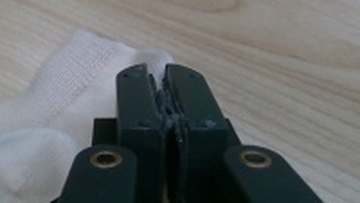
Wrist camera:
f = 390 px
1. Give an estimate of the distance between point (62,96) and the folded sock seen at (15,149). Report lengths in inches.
1.1
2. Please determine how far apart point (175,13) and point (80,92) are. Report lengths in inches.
2.0
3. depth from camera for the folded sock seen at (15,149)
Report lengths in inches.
3.7
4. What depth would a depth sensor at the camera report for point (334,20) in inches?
5.7
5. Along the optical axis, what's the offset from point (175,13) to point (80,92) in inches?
-1.1
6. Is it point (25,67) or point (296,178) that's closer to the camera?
point (296,178)
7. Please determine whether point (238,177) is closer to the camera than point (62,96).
yes
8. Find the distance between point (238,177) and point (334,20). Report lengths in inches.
3.9
